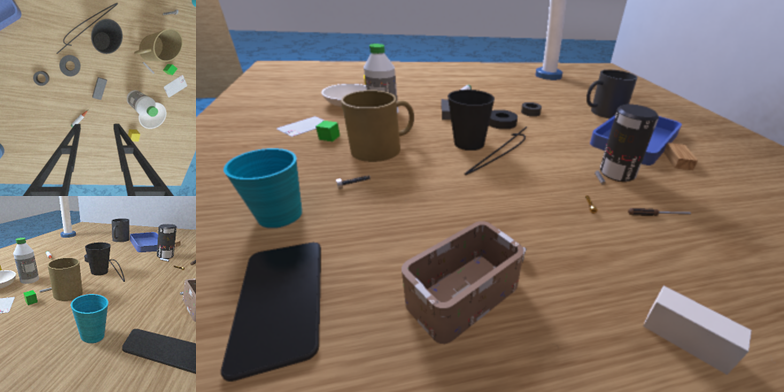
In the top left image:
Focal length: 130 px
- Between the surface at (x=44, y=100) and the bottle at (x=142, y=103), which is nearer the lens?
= bottle at (x=142, y=103)
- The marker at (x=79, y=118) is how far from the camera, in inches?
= 19.9
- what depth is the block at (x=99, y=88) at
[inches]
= 18.6
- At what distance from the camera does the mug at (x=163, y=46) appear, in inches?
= 18.6
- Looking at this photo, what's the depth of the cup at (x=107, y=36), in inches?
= 17.4
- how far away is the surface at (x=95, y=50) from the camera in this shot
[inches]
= 17.9
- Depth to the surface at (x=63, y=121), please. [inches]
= 20.4
